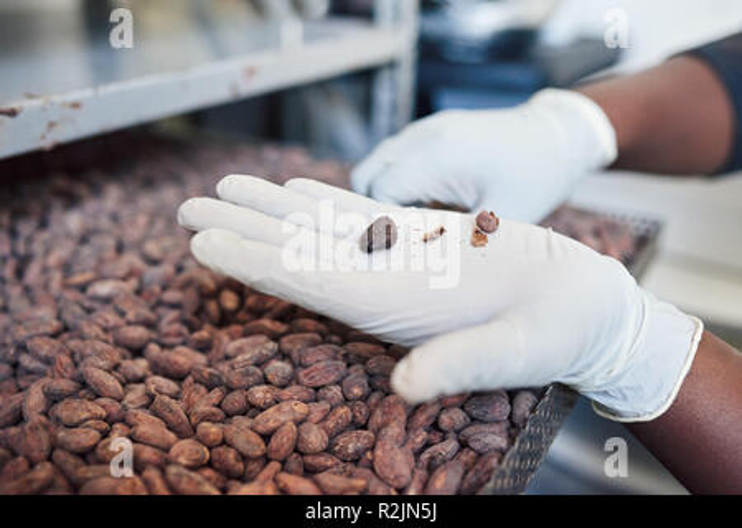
1. As seen in the photo, which lies farther from the camera: the point at [414, 386] or the point at [305, 370]?
1: the point at [305, 370] 2: the point at [414, 386]
1
2. Is the point at [337, 274] less than 0.6 m out from the lens?
1: No 2: Yes
2
3. Between the white latex glove seen at [460, 315] and the point at [165, 258], which is at greater depth?
1: the white latex glove seen at [460, 315] 2: the point at [165, 258]
2
